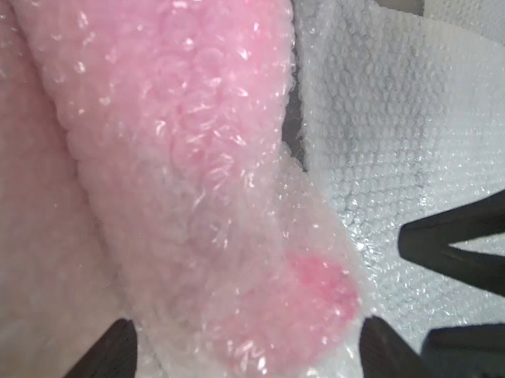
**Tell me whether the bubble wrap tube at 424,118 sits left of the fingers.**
no

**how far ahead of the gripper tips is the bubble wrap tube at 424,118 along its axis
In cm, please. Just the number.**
19.7

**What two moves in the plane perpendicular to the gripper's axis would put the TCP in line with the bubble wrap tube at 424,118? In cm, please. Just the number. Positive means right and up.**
[15.0, -2.2]

